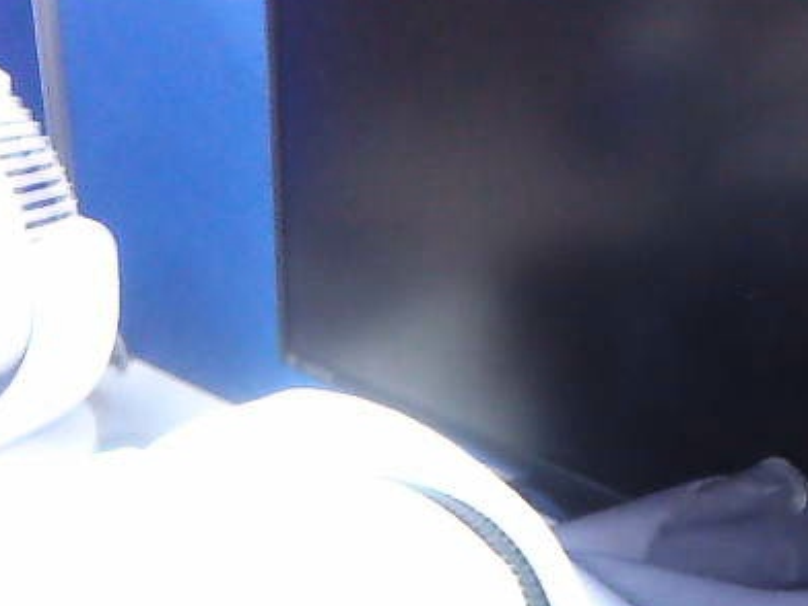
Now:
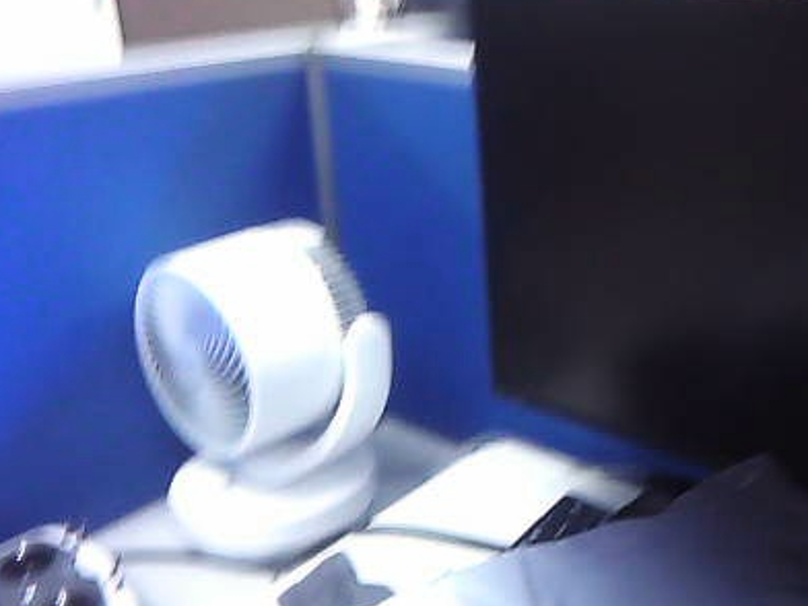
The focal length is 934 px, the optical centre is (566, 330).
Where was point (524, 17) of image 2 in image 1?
out of view
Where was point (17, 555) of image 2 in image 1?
out of view
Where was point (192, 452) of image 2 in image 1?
out of view
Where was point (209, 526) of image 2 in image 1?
out of view
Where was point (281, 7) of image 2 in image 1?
out of view
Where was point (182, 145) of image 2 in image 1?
out of view
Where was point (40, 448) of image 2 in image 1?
out of view
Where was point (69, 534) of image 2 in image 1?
out of view
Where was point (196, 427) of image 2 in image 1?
out of view
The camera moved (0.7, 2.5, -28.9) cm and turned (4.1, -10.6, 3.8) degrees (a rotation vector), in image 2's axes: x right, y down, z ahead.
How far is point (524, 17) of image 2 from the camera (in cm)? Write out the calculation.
Same point in image 1: out of view, so can't triangulate
Depth ≈ 68.1 cm
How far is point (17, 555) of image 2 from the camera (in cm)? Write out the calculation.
Same point in image 1: out of view, so can't triangulate
Depth ≈ 84.9 cm
